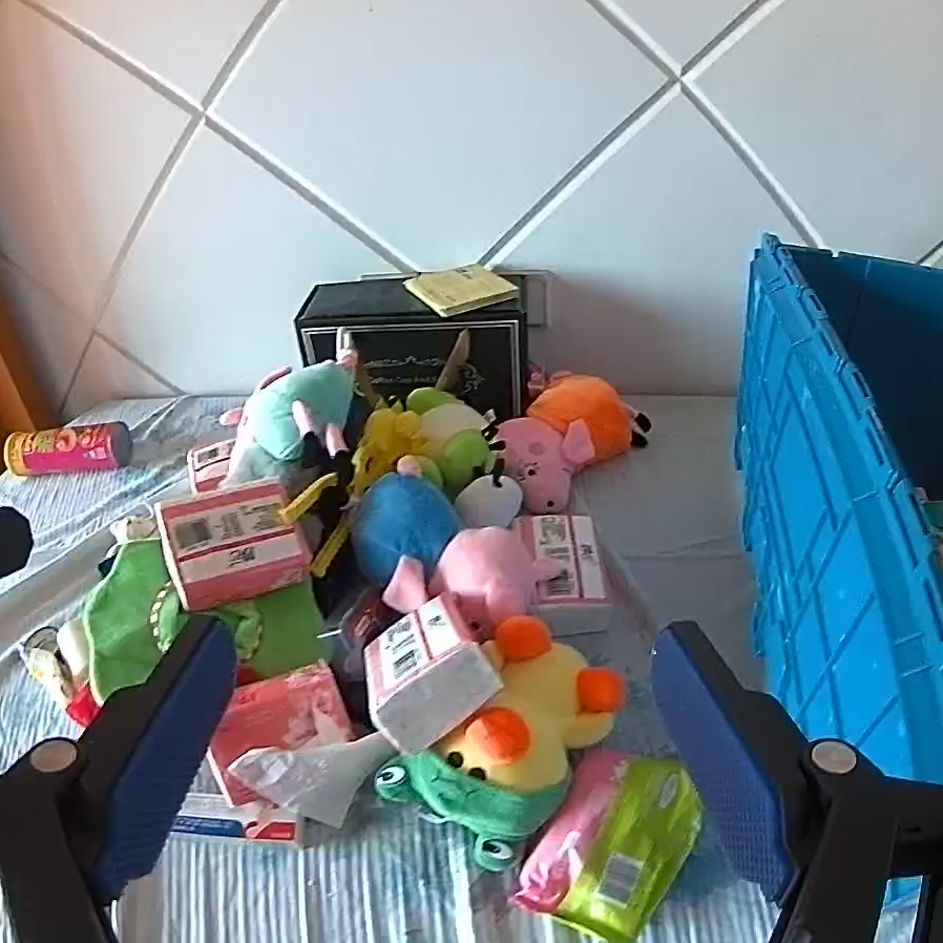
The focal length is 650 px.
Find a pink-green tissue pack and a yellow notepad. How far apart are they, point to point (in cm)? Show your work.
Pink-green tissue pack: pixel (613, 841), depth ≈ 39.5 cm
Yellow notepad: pixel (463, 290), depth ≈ 76.4 cm
Gap across the image ≈ 48.8 cm
Depth gap = 76.4 − 39.5 = 36.9 cm
Straight-line distance = √(gap across the image² + depth gap²) = √(48.8² + 36.9²) = 61.2 cm
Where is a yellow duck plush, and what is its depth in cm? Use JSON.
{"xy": [535, 715], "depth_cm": 44.6}
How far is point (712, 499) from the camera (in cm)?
71.3
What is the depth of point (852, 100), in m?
0.596
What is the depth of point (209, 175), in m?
0.792
